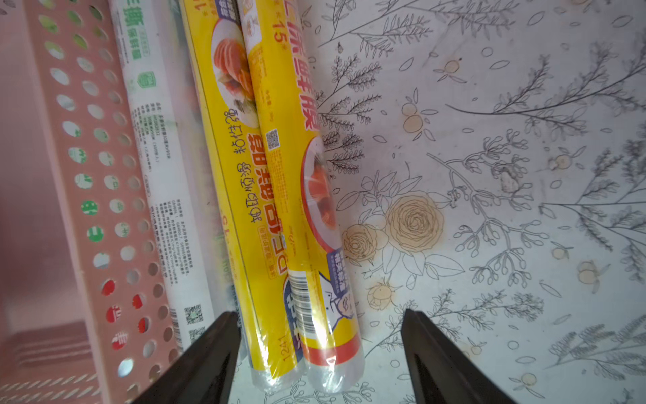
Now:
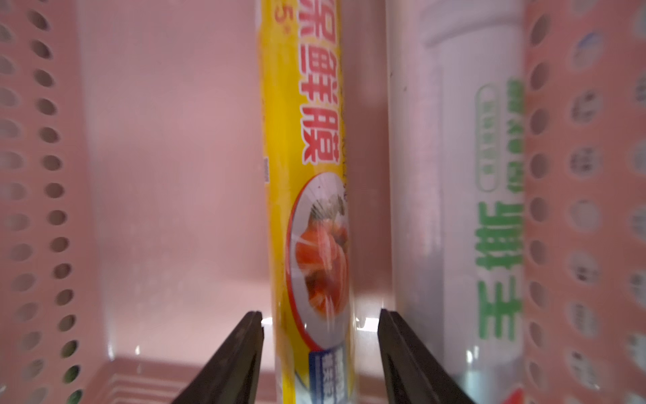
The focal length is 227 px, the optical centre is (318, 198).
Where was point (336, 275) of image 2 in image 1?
moved
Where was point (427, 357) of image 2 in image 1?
on the gripper
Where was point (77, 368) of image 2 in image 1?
out of view
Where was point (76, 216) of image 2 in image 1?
out of view
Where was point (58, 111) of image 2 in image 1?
out of view
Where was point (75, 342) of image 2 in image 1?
out of view
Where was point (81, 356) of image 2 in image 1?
out of view
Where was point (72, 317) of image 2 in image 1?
out of view
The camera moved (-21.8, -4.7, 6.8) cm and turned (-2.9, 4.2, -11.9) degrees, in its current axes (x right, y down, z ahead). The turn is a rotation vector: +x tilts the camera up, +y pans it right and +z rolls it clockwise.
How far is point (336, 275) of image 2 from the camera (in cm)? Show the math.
Same point in image 1: it moved, so can't triangulate
Depth ≈ 9.4 cm
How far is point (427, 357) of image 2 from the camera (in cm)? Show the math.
Same point in image 1: it moves with the camera, so can't triangulate
Depth ≈ 6.4 cm
